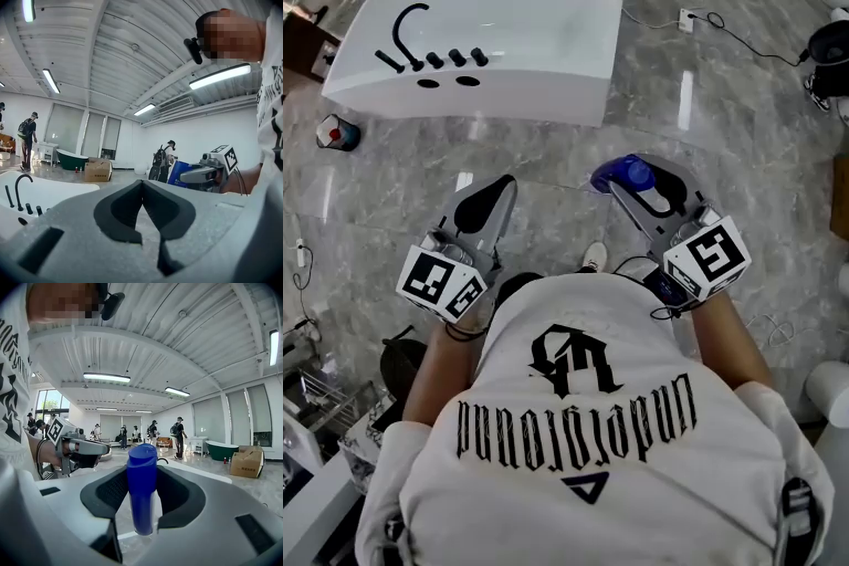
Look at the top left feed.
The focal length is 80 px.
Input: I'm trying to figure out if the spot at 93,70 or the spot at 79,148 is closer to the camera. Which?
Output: The spot at 93,70
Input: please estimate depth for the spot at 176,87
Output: Approx. 189 centimeters
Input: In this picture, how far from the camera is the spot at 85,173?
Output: Approx. 211 centimeters
